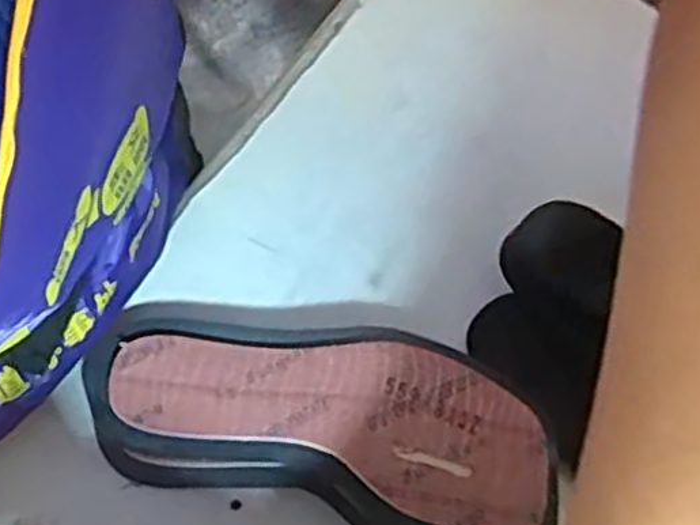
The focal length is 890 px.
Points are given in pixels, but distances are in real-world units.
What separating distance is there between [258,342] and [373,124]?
0.17 m

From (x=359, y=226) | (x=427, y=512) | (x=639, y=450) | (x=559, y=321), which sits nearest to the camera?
(x=639, y=450)

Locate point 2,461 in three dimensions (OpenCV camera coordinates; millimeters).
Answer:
(-196, 112, 473)

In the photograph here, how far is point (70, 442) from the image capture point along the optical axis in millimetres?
484

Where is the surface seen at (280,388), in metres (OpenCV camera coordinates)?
(-0.037, 0.068, 0.467)

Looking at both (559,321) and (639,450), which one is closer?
(639,450)

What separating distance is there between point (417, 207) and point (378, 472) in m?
0.18

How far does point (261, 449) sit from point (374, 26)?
29.1cm

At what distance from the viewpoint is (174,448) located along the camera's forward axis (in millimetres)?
460

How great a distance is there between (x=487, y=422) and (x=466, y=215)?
0.14 metres

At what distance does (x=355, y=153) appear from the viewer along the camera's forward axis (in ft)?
1.86

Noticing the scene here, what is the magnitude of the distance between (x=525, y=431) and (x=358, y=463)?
9.4 centimetres

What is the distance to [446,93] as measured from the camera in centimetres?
58.4

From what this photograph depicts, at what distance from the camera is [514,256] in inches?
20.15

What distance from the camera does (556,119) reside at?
571mm

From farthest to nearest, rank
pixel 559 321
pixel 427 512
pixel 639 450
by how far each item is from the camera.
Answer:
pixel 559 321 → pixel 427 512 → pixel 639 450

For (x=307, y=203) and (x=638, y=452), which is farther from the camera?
(x=307, y=203)

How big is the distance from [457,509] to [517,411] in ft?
0.21

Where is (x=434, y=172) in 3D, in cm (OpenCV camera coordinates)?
(4.9, -5.3, 56.3)

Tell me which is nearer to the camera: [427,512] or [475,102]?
[427,512]

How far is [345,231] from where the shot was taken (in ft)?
1.78

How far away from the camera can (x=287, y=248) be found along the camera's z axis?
0.54m

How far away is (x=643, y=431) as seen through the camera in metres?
0.20
